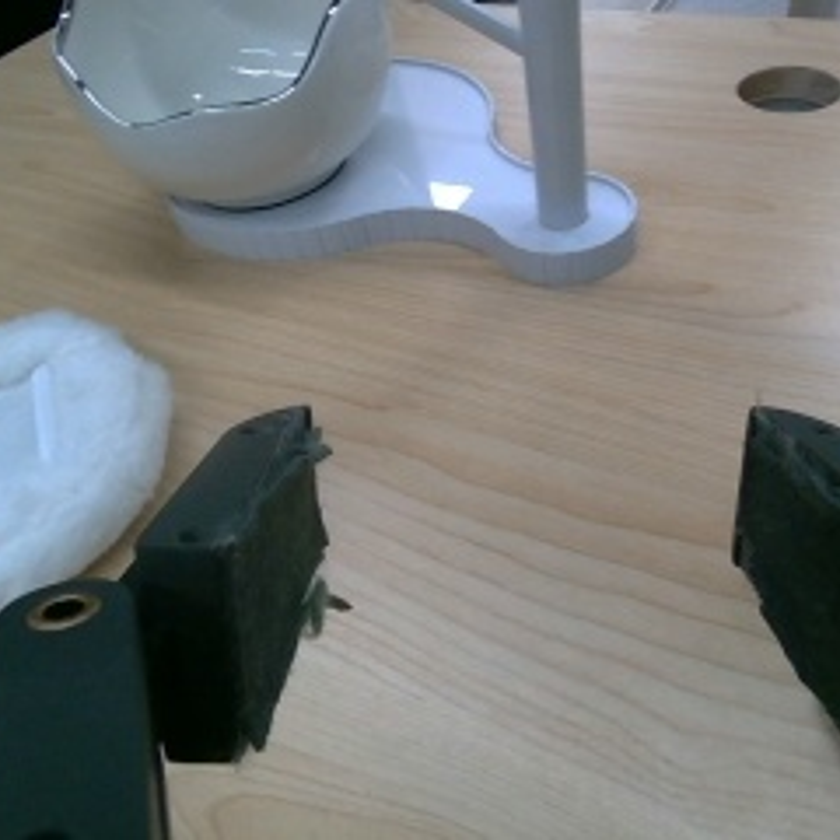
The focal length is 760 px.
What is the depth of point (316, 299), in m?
0.313
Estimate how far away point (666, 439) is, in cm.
23.9
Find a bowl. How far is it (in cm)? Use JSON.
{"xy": [162, 68], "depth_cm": 35.2}
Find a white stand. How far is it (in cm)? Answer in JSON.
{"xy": [428, 183], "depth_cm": 33.5}
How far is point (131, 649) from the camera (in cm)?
6.3
